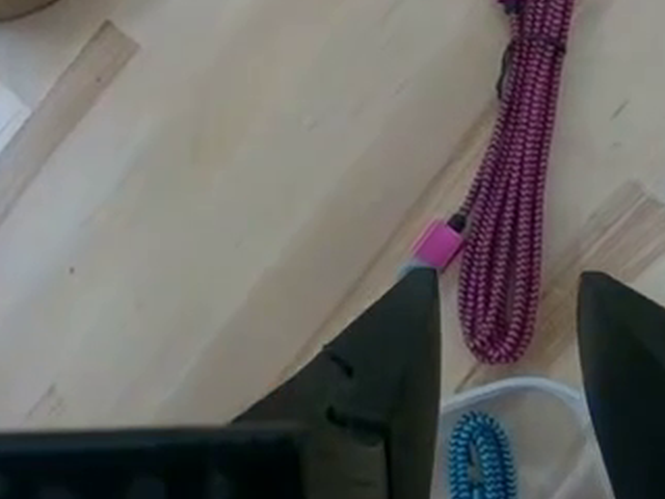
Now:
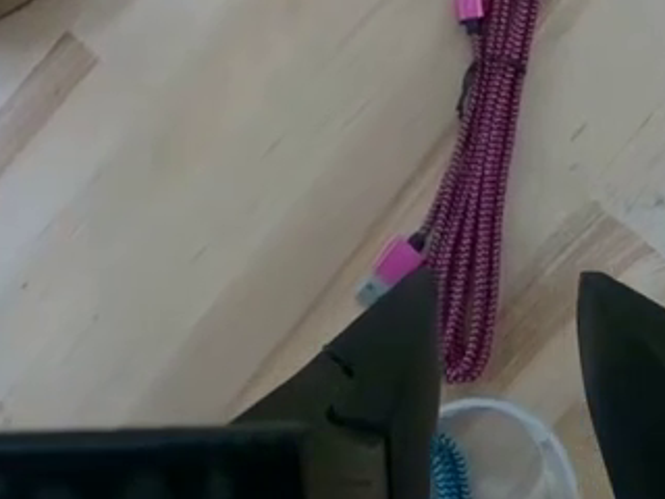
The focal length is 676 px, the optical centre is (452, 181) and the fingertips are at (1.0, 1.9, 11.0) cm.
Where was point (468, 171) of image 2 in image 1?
[508, 151]
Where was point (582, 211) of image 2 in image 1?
[624, 191]
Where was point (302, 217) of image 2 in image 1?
[341, 201]
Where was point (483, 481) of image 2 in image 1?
[524, 461]
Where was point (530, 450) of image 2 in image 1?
[574, 429]
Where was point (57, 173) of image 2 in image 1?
[100, 160]
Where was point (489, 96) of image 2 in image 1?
[528, 75]
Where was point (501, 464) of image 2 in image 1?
[544, 444]
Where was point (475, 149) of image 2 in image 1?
[515, 129]
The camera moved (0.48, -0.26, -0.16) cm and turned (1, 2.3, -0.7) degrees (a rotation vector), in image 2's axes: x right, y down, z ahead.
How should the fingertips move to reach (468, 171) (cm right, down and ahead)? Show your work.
Same point in image 1: (508, 151)
Lens distortion: small
With the camera's turn undone = (508, 151) rotated by (-1, -2.3, 0.7) degrees = (481, 163)
Disparity in x = 481 − 468 = 13 px
Pixels from centre = 481 − 452 = 29 px
Depth = (focal length × move right − pixels from centre × move ahead) / disparity = (676 × 0.48 − 29 × (-0.16)) / 13 = (324.48 − (-4.64)) / 13 = 329.12 / 13 = 25.3 cm
Right of the camera = (x − centre x) × depth / focal length = (468 − 452) × 25.3 / 676 = 0.6 cm
Down from the camera = (y − centre y) × depth / focal length = (171 − 181) × 25.3 / 676 = -0.4 cm
Offset = (right, down, depth) − fingertips = (0.6, -0.4, 25.3) − (1.0, 1.9, 11.0) = (-0.4, -2.3, 14.3) cm
If I closed now, would that point be between the fingertips? no
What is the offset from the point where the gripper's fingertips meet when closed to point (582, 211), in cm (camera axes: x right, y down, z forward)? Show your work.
Same point in image 1: (624, 191)
Lens distortion: small
With the camera's turn undone = (624, 191) rotated by (-1, -2.3, 0.7) degrees = (595, 205)
Disparity in x = 595 − 582 = 13 px
Pixels from centre = 595 − 452 = 143 px
Depth = (focal length × move right − pixels from centre × move ahead) / disparity = (676 × 0.48 − 143 × (-0.16)) / 13 = (324.48 − (-22.88)) / 13 = 347.36 / 13 = 26.7 cm
Right of the camera = (x − centre x) × depth / focal length = (582 − 452) × 26.7 / 676 = 5.1 cm
Down from the camera = (y − centre y) × depth / focal length = (211 − 181) × 26.7 / 676 = 1.2 cm
Offset = (right, down, depth) − fingertips = (5.1, 1.2, 26.7) − (1.0, 1.9, 11.0) = (4.1, -0.7, 15.7) cm
If I closed now, would that point be between the fingertips? no
